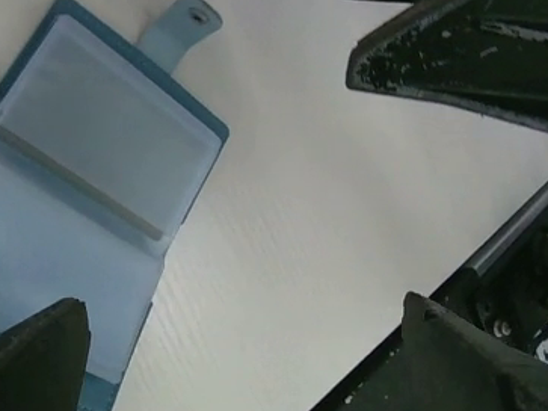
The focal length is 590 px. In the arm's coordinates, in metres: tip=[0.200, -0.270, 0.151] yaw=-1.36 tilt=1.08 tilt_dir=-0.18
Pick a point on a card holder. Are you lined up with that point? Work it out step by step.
Card holder: pixel (65, 195)
Spot straight below the gripper: (67, 300)
Offset right in the picture ~ -0.006 m
Offset up in the picture ~ 0.044 m
Picture right, in the arm's axes = (cos(yaw), sin(yaw)) = (cos(-1.36), sin(-1.36)) = (0.209, -0.978)
Picture up, in the arm's axes = (-sin(yaw), cos(yaw)) = (0.978, 0.209)
Move = offset right * picture right + offset up * picture up = -0.006 * (0.209, -0.978) + 0.044 * (0.978, 0.209) = (0.042, 0.015) m
Goal = tip + move = (0.200, -0.270) + (0.042, 0.015) = (0.242, -0.255) m
Distance to move = sqrt(0.042**2 + 0.015**2) = 0.045 m
Lined up (within 0.02 m)? 0.045 >= 0.02, so no
